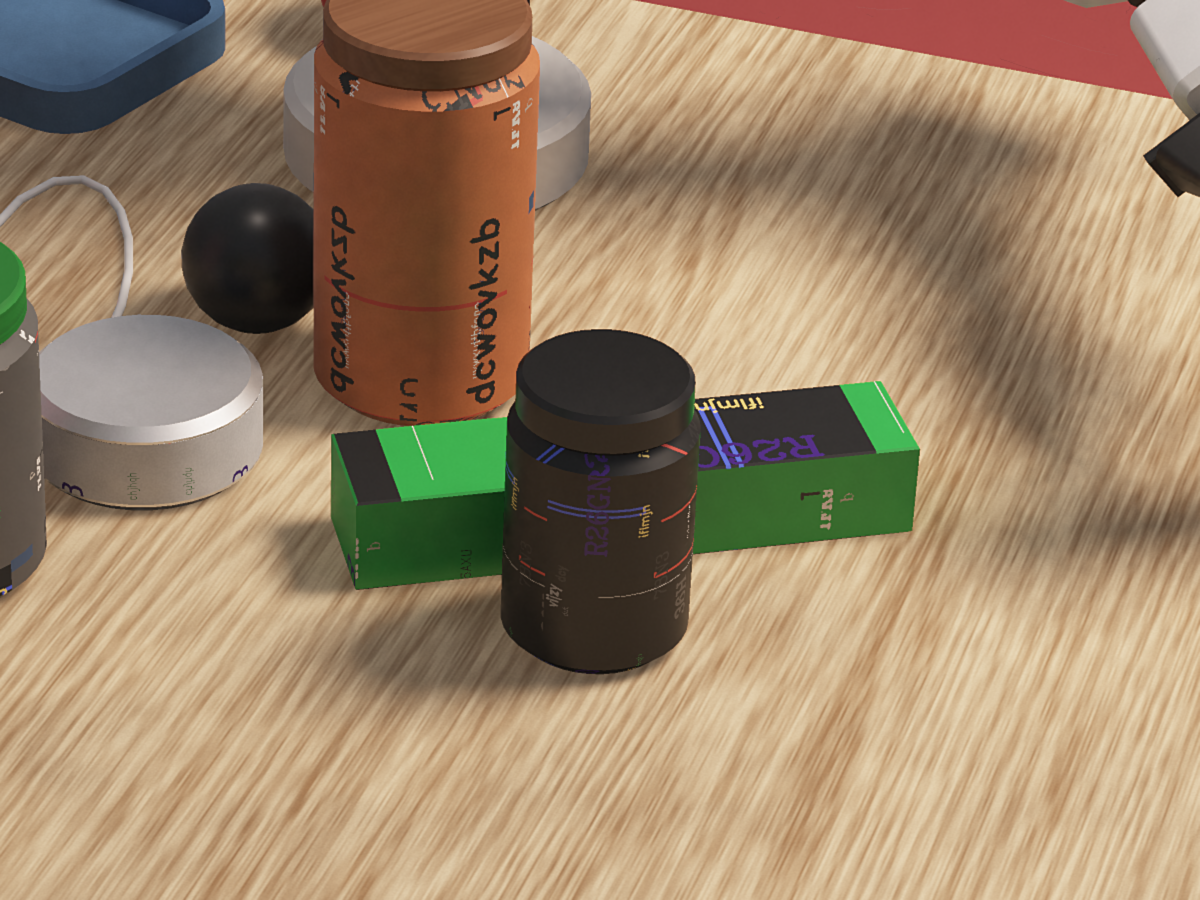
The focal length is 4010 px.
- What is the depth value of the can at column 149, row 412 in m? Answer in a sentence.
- The can at column 149, row 412 appears at a camera distance of 1.41m.
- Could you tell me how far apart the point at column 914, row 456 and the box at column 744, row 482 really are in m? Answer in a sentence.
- As the crow flies, the point at column 914, row 456 to the box at column 744, row 482 is 0.06m.
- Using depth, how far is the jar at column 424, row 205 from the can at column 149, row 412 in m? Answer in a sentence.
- The 3D distance between the jar at column 424, row 205 and the can at column 149, row 412 comes to 0.12m.
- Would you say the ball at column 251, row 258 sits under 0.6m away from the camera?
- no
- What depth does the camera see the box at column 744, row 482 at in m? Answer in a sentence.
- The depth of the box at column 744, row 482 is 1.40m.
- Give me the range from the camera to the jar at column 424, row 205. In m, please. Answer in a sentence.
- The jar at column 424, row 205 sits 1.42m from the camera.
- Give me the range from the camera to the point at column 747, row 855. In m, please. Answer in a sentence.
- The photo places the point at column 747, row 855 at a depth of 1.27m.
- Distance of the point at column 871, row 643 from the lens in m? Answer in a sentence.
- The z-distance from the camera to the point at column 871, row 643 is 1.37m.
